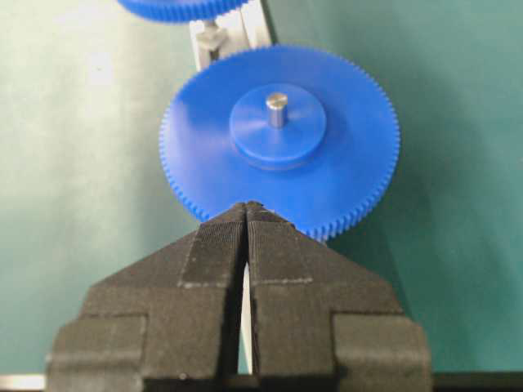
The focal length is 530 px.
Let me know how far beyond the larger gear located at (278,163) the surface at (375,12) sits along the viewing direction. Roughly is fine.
approximately 6 inches

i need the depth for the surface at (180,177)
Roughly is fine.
approximately 13 inches

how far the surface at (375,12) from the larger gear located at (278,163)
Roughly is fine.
approximately 9 inches

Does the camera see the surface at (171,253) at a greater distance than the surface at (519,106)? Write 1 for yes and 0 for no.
0

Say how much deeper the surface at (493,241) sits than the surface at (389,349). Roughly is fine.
approximately 11 inches

